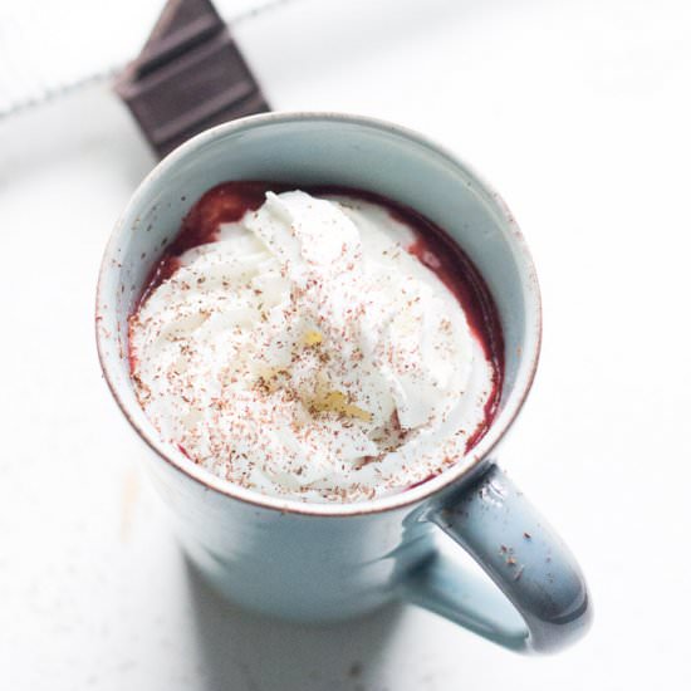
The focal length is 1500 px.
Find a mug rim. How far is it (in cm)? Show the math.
Location: (329, 506)
Edge pixels: (175, 148), (461, 480)
Size in the image = sqrt((461 - 175)**2 + (480 - 148)**2) = 438 px
Actual size ~ 8.0 cm
Distance = focal length * actual size / size in the image = 1500 * 8.0 / 438 = 27.4 cm
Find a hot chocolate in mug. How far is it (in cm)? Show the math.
Location: (380, 528)
Edge pixels: (236, 121), (511, 648)
Size in the image = sqrt((511 - 236)**2 + (648 - 121)**2) = 594 px
Actual size ~ 12.1 cm
Distance = focal length * actual size / size in the image = 1500 * 12.1 / 594 = 30.6 cm
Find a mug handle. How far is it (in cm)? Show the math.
Location: (510, 564)
Edge pixels: (442, 501), (568, 642)
Size in the image = sqrt((568 - 442)**2 + (642 - 501)**2) = 189 px
Actual size ~ 3.6 cm
Distance = focal length * actual size / size in the image = 1500 * 3.6 / 189 = 28.6 cm
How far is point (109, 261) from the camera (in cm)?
29.3
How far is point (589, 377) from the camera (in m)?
0.419
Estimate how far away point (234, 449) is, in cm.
28.6
